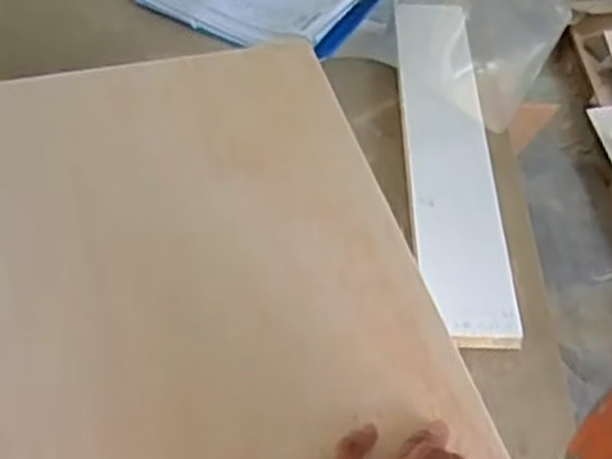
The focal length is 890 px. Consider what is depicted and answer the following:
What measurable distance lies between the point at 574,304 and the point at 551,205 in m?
0.230

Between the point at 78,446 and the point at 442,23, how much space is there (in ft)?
2.164

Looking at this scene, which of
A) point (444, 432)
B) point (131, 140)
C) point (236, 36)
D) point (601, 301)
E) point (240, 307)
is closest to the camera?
point (444, 432)

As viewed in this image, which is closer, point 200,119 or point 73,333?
point 73,333

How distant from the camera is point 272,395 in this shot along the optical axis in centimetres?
51.6

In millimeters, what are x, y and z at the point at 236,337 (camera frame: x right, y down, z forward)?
(-41, 65, 539)

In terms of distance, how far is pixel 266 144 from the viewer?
0.637 meters

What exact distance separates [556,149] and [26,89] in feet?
5.277

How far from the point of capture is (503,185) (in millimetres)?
826

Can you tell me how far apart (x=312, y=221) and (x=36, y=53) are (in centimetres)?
47.3

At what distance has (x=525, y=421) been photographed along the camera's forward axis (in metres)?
0.679

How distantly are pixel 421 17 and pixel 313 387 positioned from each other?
586 mm

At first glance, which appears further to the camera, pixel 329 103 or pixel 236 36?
pixel 236 36

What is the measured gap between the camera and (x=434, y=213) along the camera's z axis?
2.654 ft

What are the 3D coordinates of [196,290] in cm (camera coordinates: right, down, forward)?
(-6.7, 3.8, 55.7)

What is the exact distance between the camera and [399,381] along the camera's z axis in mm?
525

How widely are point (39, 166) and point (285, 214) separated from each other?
171 millimetres

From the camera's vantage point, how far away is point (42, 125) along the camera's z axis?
639 mm

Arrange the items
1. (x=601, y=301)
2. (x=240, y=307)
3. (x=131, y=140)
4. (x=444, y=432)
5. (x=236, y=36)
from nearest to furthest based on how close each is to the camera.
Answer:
(x=444, y=432) < (x=240, y=307) < (x=131, y=140) < (x=236, y=36) < (x=601, y=301)

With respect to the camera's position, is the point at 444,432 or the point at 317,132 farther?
the point at 317,132

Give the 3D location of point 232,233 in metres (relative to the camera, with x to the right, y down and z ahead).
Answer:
(-0.048, 0.003, 0.587)

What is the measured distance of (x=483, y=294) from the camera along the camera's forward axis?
745 millimetres

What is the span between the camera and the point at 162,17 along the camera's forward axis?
0.981 m
